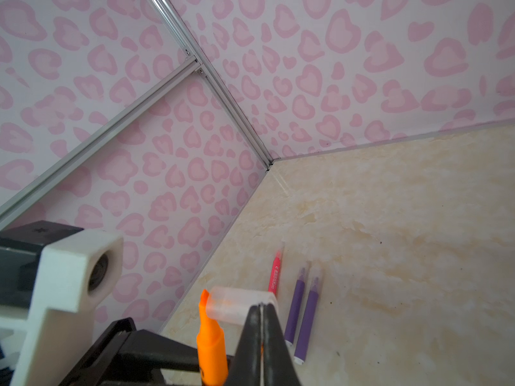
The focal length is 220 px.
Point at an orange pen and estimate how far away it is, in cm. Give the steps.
Position in the image: (211, 341)
Edges: (196, 339), (224, 336)
Apparent size = √((224 - 196)² + (339 - 336)²) = 28 px
Real size ≈ 1.5 cm
Depth = focal length × real size / apparent size = 220 × 1.5 / 28 = 11.8 cm
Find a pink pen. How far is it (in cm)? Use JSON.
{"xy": [276, 270], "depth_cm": 44.0}
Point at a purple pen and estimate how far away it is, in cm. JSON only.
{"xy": [316, 270], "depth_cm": 39.8}
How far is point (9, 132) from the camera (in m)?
0.437
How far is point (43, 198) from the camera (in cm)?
46.9
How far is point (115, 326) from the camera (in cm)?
16.1
